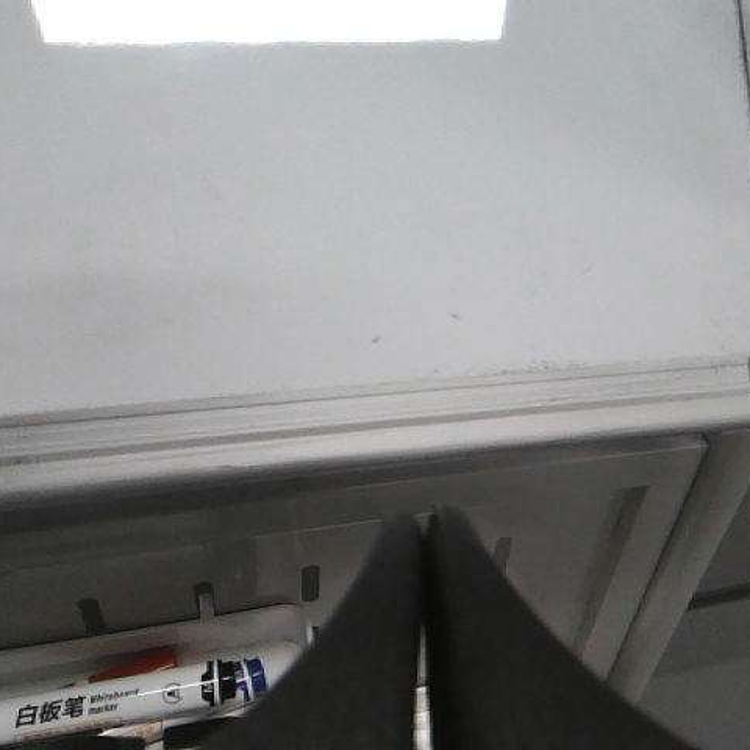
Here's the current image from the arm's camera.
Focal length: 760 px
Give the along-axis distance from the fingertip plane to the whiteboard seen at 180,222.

9.4 cm ahead.

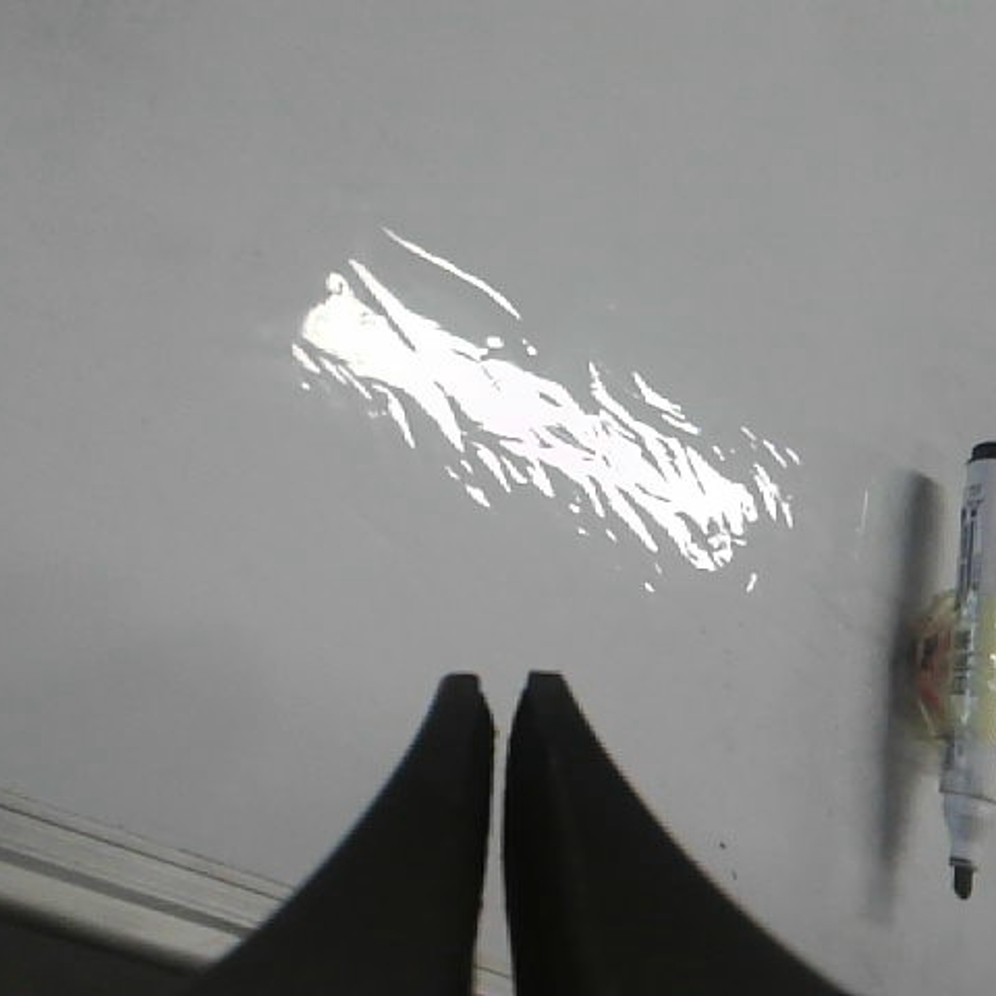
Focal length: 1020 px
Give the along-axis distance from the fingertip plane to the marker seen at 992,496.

18.2 cm ahead.

